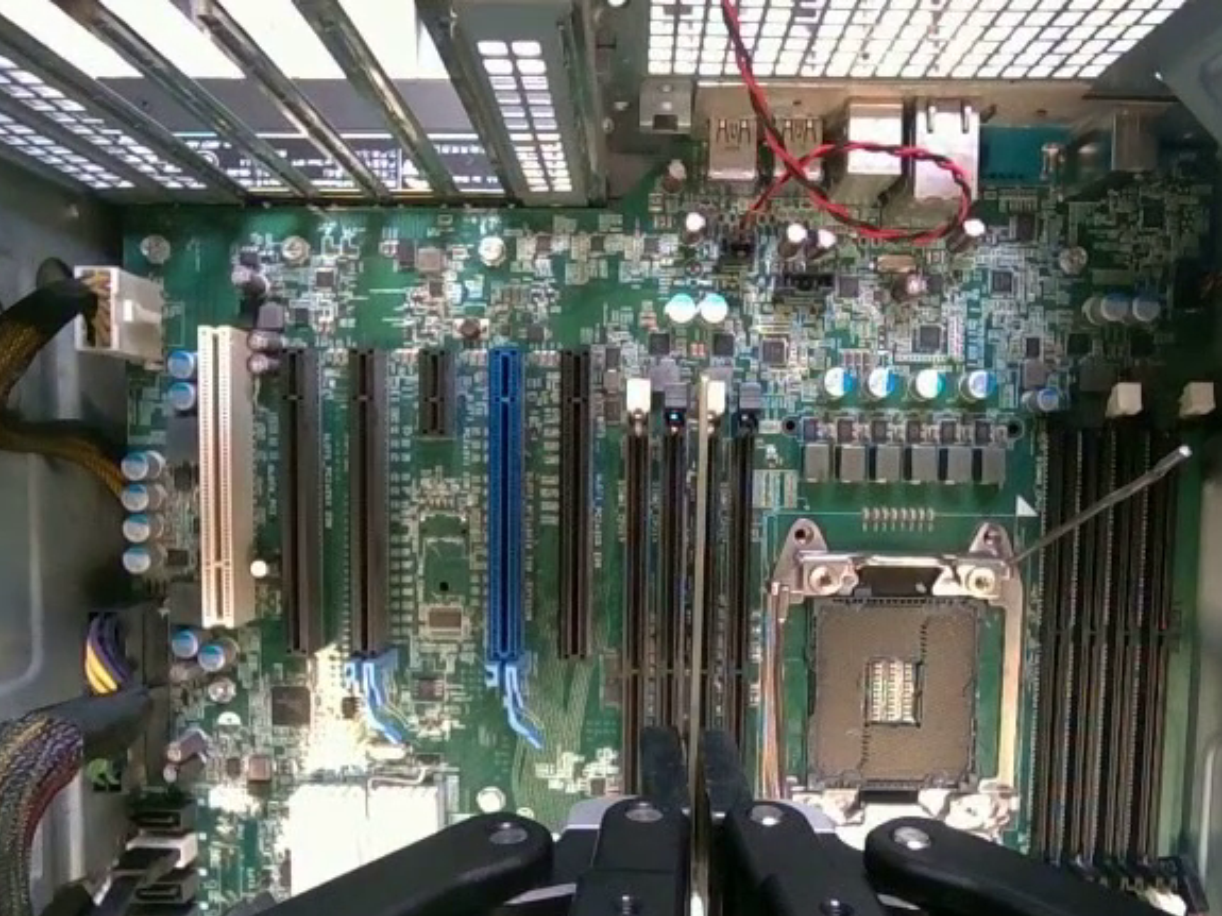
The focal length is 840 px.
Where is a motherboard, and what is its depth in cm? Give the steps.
Position in the image: (525, 487)
Edges: (130, 568), (1193, 495)
Size in the image = sqrt((1193 - 130)**2 + (568 - 495)**2) = 1066 px
Real size ~ 31.8 cm
Distance from the camera = focal length * real size / size in the image = 840 * 31.8 / 1066 = 25.1 cm
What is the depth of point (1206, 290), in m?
0.24
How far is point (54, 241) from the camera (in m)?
0.23
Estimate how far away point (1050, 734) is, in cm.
25.2
